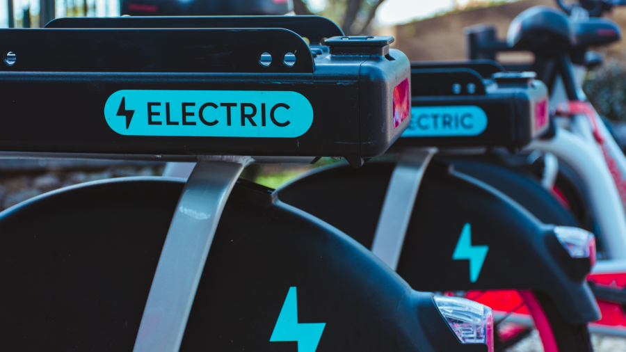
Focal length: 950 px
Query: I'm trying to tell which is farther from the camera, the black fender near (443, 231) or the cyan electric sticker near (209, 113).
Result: black fender
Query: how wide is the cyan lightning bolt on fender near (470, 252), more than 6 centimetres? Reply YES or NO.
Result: NO
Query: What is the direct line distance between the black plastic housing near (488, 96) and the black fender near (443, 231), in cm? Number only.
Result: 17
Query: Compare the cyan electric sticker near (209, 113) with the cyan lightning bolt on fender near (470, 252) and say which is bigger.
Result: cyan electric sticker
